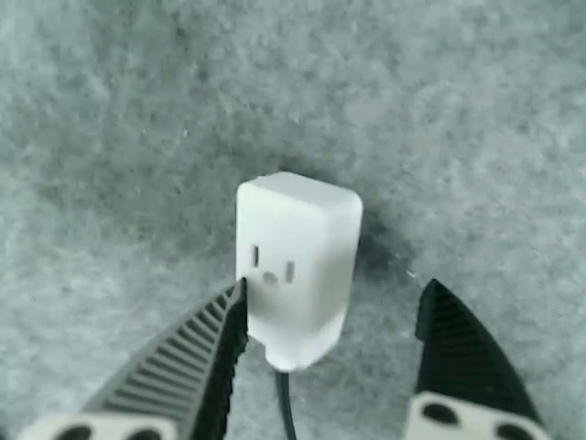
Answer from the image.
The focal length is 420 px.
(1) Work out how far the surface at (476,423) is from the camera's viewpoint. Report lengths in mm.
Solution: 69 mm.
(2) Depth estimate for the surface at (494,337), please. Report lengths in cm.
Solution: 12.7 cm.
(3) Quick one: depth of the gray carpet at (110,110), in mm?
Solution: 114 mm.
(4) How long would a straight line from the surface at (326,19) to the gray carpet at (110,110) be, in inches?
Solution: 2.4 in.
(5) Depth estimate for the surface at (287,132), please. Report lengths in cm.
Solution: 11.3 cm.
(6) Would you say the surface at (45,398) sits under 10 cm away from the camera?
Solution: Nope.
